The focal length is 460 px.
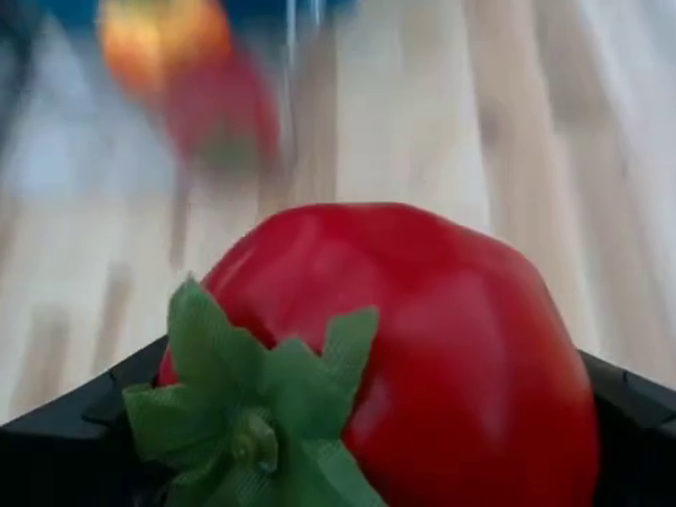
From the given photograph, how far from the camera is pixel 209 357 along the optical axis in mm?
62

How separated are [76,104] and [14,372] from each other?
187 millimetres

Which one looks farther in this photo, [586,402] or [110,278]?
[110,278]

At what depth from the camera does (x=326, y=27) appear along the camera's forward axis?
325 mm

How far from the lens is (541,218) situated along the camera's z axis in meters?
0.257

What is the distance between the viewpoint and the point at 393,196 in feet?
0.879

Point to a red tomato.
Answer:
(416,351)

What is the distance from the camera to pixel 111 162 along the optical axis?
0.291 meters

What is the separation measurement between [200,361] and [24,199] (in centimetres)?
29.5

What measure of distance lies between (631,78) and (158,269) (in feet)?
1.008

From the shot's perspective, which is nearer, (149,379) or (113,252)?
(149,379)

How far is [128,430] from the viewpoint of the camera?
6.1 cm

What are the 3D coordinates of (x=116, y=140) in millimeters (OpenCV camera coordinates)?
(-149, -76, 298)

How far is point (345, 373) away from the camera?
0.185 feet

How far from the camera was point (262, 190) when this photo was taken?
275 mm

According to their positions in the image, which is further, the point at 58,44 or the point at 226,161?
the point at 58,44

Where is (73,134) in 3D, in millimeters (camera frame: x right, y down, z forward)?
(-182, -82, 302)

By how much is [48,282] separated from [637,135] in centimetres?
35.6
